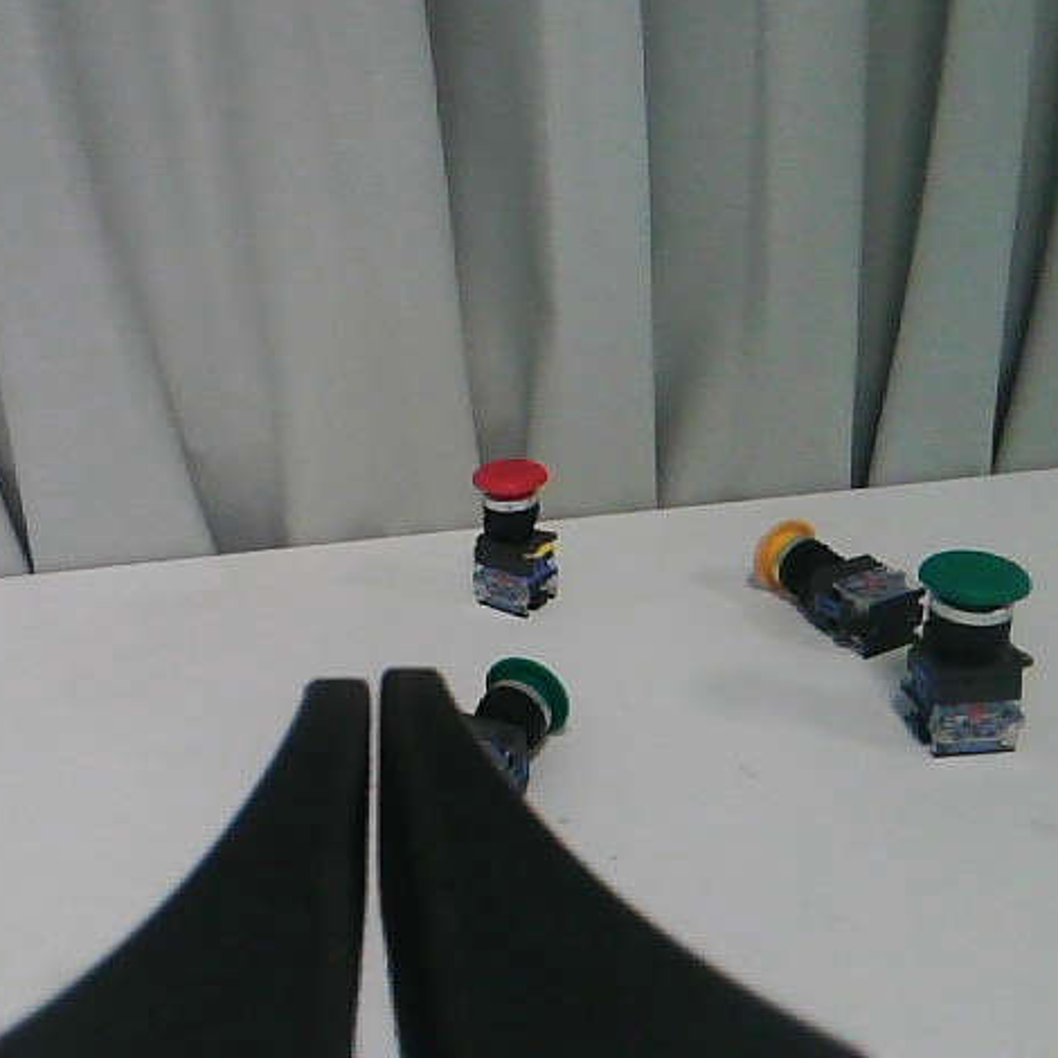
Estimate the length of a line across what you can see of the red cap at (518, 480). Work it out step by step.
Real size: about 3.7 cm
Edge pixels: (473, 480), (545, 480)
Apparent size = 545 - 473 = 72 px
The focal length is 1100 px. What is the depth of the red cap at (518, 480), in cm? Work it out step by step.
Distance = focal length * real size / apparent size = 1100 * 3.7 / 72 = 56.5 cm
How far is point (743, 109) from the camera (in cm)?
58.4
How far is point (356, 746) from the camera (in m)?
0.101
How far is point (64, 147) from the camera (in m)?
0.578
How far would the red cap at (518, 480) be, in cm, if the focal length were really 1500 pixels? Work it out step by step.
Distance = focal length * real size / apparent size = 1500 * 3.7 / 72 = 77.1 cm
